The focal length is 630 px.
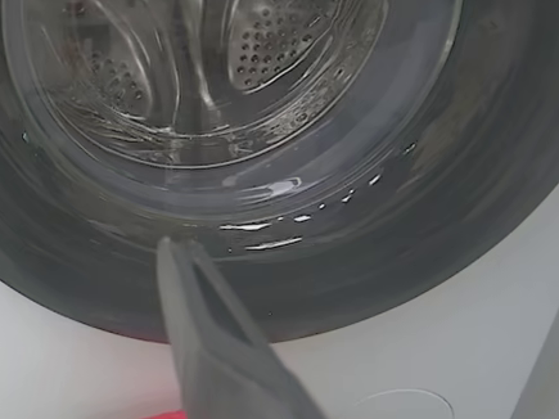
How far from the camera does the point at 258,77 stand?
51.3 cm

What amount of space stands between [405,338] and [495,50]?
0.859 ft

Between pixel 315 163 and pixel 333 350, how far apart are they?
174 millimetres

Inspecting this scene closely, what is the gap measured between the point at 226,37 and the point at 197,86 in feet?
0.139

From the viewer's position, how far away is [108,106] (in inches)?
19.03

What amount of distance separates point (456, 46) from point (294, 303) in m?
0.208

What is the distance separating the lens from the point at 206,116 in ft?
1.690

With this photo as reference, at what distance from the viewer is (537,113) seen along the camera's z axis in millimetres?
474

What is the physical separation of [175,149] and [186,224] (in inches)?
2.57

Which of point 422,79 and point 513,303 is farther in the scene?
point 513,303

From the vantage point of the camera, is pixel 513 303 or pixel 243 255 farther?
pixel 513 303

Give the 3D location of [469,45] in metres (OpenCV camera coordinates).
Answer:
(0.118, -0.107, 0.470)

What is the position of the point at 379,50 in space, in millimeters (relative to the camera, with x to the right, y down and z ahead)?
(70, -118, 517)

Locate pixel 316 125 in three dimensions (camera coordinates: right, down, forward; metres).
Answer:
(0.027, -0.067, 0.542)

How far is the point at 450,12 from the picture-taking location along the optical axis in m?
0.473

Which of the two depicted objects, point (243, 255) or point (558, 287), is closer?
point (243, 255)

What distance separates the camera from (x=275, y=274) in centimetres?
49.6

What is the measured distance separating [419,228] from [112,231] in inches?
8.62

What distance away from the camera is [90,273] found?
1.540 ft

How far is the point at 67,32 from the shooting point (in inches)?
17.48

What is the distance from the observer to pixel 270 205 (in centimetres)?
52.3
